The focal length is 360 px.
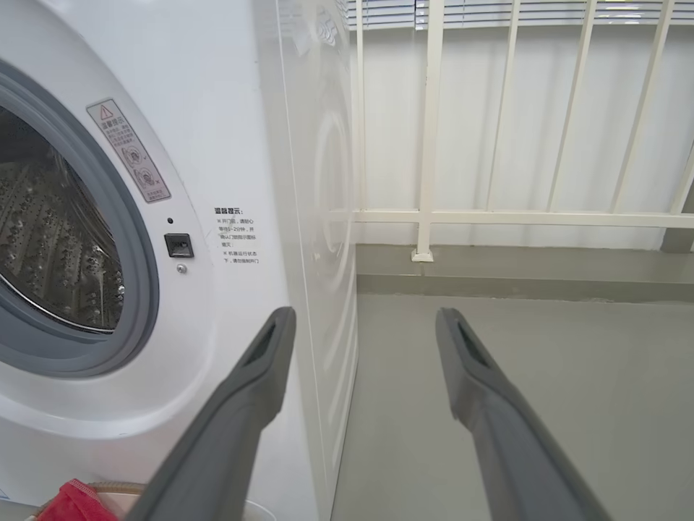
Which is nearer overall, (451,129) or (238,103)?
(238,103)

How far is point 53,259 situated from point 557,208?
139.0 cm

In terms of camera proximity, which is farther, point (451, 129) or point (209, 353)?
point (451, 129)

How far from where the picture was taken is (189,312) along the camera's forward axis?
342 millimetres

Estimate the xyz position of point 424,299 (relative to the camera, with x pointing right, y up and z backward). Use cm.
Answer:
(25.1, -12.9, -113.8)

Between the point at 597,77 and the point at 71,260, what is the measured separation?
1439mm

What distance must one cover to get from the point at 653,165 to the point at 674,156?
6.3 cm

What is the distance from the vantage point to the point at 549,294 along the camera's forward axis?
3.622 ft

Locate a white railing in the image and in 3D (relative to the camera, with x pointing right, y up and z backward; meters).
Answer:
(427, 145), at (0.243, 0.346, -1.097)

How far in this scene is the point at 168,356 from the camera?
37.0 cm

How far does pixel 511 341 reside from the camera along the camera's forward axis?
924mm

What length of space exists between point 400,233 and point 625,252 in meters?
0.81

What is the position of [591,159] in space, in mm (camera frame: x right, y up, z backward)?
(796, 328, -1151)

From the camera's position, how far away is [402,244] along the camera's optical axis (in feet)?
4.52

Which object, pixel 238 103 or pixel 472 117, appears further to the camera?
pixel 472 117

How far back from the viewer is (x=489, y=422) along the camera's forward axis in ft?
0.23

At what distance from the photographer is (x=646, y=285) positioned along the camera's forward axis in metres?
1.04

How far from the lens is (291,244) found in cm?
30.7
